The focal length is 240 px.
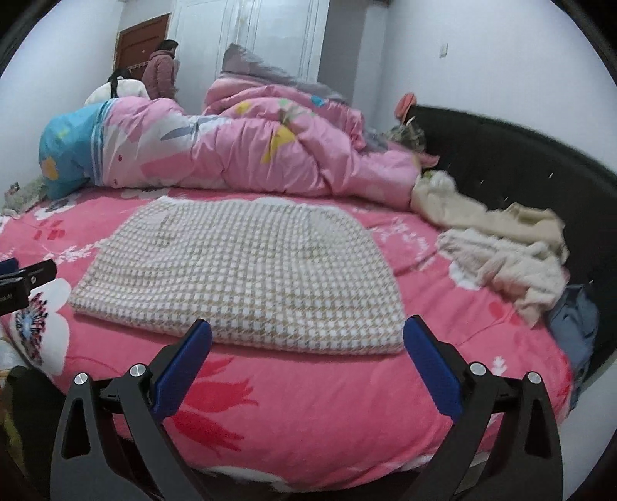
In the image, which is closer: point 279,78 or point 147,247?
point 147,247

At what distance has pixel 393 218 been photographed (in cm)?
55.1

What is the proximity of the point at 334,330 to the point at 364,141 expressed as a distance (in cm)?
69.6

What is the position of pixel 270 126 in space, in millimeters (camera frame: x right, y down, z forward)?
(-94, -338, 556)

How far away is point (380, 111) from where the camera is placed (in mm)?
2158

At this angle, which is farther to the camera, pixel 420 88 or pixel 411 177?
pixel 420 88

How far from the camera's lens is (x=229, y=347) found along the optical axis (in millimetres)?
239

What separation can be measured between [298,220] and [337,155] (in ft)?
0.869

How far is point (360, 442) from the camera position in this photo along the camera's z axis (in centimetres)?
16.9

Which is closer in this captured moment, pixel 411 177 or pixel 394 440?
pixel 394 440

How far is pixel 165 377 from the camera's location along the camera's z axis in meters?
0.065

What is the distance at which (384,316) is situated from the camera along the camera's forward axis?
0.266 metres

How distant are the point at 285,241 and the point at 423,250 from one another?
293 mm

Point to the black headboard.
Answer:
[521,154]

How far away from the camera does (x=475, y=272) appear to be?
1.266ft

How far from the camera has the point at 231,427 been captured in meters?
0.172

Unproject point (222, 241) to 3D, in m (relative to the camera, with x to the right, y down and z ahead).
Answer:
(-0.116, -0.019, 0.317)

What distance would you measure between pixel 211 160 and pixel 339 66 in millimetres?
2628
